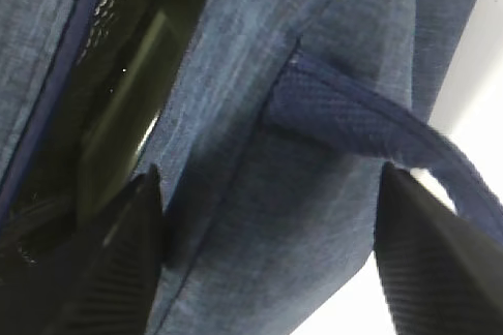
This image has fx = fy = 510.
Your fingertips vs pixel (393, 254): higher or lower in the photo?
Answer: higher
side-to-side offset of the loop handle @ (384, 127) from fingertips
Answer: right by 1.0 in
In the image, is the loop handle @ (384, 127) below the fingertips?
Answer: no
